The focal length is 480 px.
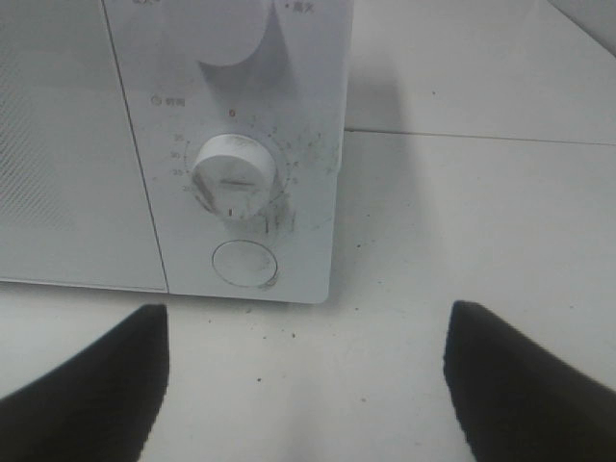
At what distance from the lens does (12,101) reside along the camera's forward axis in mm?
214

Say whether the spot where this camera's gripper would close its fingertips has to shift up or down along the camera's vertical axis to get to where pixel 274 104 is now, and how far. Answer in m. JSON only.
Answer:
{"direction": "up", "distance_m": 0.077}

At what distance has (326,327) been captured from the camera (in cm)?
28.7

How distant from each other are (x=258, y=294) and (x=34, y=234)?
0.411 feet

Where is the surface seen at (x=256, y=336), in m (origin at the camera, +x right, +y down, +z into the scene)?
(-0.030, 0.072, 0.281)

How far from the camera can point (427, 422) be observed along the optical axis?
0.795 feet

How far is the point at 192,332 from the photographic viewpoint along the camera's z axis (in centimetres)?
28.2

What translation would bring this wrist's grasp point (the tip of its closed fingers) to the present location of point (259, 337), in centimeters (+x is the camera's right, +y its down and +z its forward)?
(-2.8, 4.2, 16.1)

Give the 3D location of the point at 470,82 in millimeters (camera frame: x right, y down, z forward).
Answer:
(200, -161, 596)

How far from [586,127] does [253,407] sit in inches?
17.85

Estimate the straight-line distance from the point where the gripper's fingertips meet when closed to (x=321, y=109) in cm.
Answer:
11.2

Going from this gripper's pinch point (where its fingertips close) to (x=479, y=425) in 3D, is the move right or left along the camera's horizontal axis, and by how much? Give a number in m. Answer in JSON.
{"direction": "right", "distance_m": 0.036}

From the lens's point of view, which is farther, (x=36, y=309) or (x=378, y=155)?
(x=378, y=155)

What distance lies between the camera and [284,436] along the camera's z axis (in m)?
0.235

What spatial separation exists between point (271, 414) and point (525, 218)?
254 millimetres

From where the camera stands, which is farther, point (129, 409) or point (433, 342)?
point (433, 342)

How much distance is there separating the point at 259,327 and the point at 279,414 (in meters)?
0.056

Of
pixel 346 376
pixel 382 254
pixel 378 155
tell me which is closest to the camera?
pixel 346 376

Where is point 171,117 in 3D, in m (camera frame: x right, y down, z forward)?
(-0.060, -0.042, 0.211)

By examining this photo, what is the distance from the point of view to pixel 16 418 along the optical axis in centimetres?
7.0

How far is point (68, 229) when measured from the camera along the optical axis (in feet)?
0.847

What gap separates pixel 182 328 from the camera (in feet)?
0.932

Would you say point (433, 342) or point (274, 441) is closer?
point (274, 441)

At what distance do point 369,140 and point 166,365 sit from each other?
1.257 ft

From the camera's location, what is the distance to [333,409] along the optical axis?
246 millimetres

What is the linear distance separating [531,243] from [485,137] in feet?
0.536

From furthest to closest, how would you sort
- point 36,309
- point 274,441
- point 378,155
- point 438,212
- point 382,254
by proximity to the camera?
point 378,155 > point 438,212 > point 382,254 > point 36,309 > point 274,441
